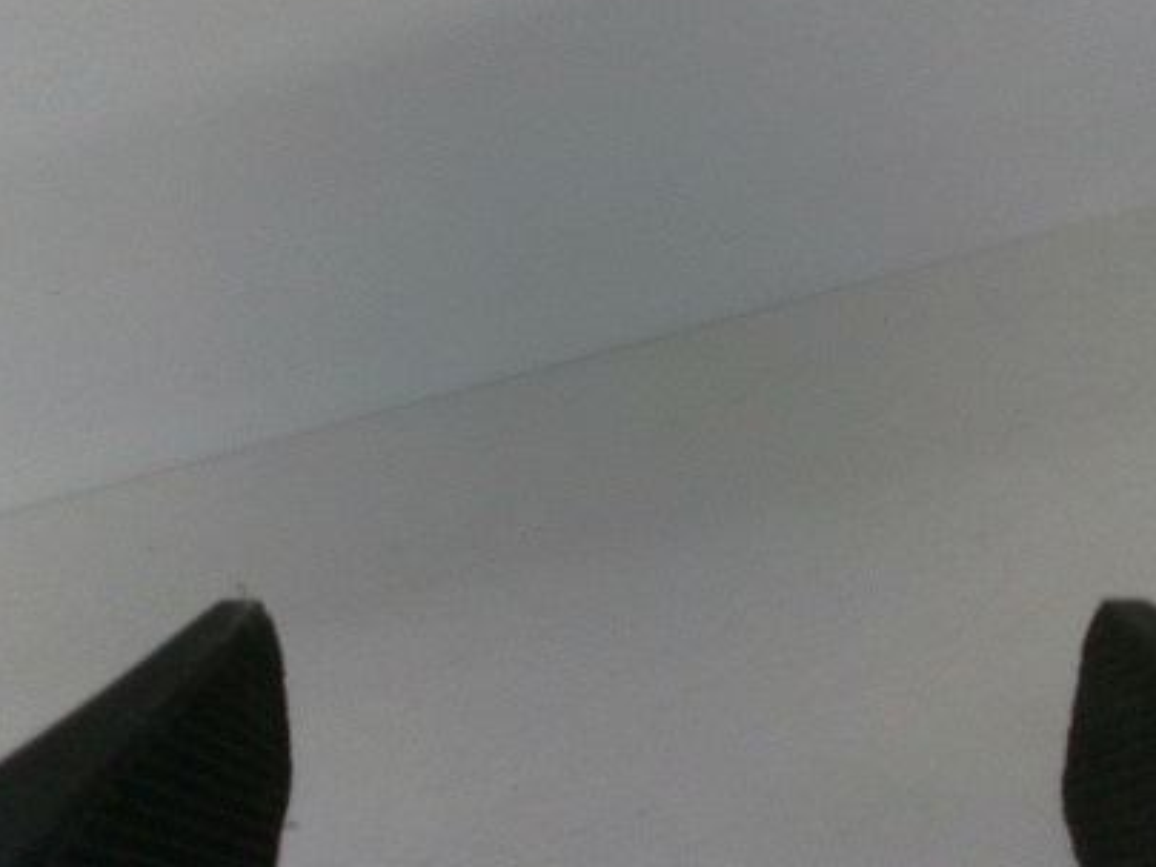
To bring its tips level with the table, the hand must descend 19.5 cm.
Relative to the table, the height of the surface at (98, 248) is 13.0 cm.
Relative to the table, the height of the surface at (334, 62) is 18.4 cm.
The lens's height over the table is 27.2 cm.
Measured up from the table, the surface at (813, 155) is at 7.5 cm.
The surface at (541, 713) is 0.0 cm above the table.
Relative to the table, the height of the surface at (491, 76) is 15.6 cm.
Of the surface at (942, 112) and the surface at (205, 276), the surface at (205, 276) is higher.
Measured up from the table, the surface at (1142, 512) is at 0.0 cm.
